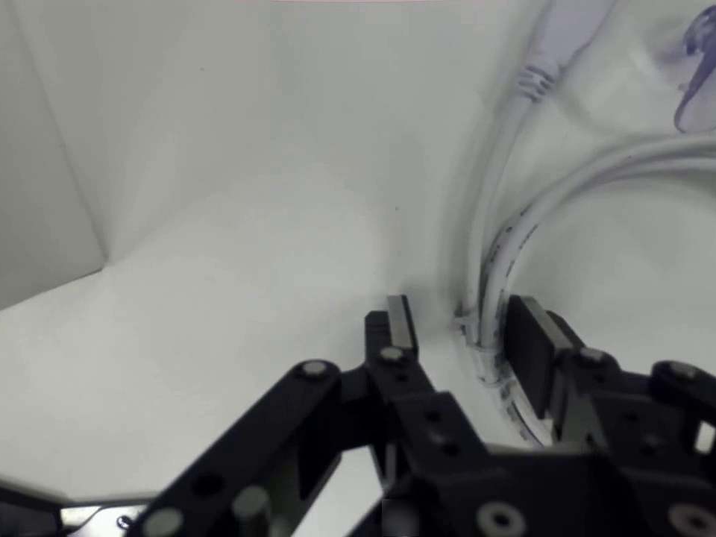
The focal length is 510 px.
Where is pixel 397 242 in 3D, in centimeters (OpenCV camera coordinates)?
(1.3, -0.8, 16.7)

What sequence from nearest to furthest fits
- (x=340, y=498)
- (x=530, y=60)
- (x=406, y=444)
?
(x=406, y=444)
(x=530, y=60)
(x=340, y=498)

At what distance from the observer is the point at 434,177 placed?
161 millimetres

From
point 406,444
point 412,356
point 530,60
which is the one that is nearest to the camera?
point 406,444

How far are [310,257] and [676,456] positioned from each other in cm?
11.5

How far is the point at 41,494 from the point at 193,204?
0.436 ft

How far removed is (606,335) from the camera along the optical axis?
0.556 feet

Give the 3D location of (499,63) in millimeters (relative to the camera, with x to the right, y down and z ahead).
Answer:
(42, -61, 152)

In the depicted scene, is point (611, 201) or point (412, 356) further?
point (611, 201)

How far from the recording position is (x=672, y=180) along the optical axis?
6.16 inches

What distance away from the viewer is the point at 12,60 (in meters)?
0.149

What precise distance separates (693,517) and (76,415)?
0.194m

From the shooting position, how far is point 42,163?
152 millimetres

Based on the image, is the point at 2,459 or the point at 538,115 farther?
the point at 2,459

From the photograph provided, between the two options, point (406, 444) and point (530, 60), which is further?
point (530, 60)

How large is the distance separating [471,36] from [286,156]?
66mm

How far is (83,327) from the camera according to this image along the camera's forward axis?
0.596 feet

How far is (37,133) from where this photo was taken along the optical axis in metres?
0.153

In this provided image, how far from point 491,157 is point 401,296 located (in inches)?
2.04

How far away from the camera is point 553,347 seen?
128 mm

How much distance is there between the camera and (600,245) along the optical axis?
162mm

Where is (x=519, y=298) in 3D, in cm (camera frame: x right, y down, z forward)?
(5.1, 0.9, 16.0)

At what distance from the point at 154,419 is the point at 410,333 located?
0.107m
